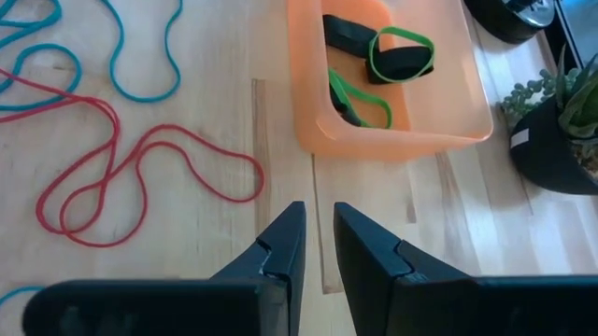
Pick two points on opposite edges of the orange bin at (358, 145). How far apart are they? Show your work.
Actual size ~ 13.7 cm
Edges: (291, 80), (479, 80)
Apparent size = 479 - 291 = 188 px
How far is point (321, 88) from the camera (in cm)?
17.2
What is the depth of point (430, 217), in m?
0.249
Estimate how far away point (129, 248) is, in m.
0.168
